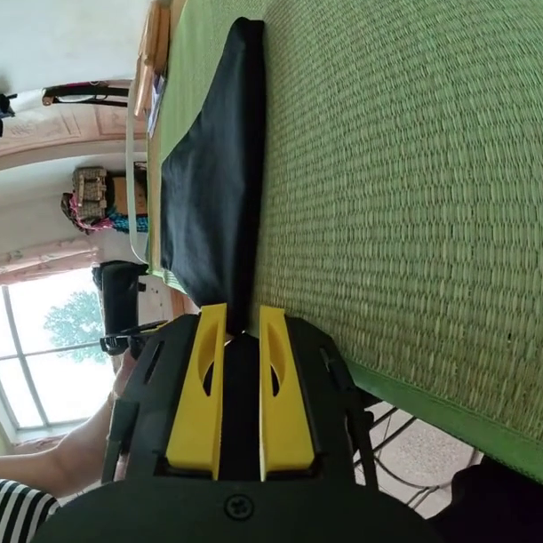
Operator: What's the range from the camera to the spot at (19,344)? Reply in plain English.
Robot: Its depth is about 9.5 feet.
Operator: For this image, determine the depth of the spot at (93,333). Reply in plain English.
Robot: 12.0 feet.
Operator: Is distance camera to the spot at (363,361) smaller than 0.3 feet? Write 1 for yes and 0 for no.
Robot: 0
Operator: Say which is more distant from the camera: the spot at (51,288) or the spot at (177,124). Reply in plain English.
Robot: My answer is the spot at (51,288).
Operator: Please tell me the depth of the spot at (102,188) as seen from the camera. Reply in plain English.
Robot: Roughly 8.5 feet from the viewpoint.
Operator: Can you tell how far the spot at (395,312) is from the camera? Reply in plain English.
Robot: Close to 0.5 feet.
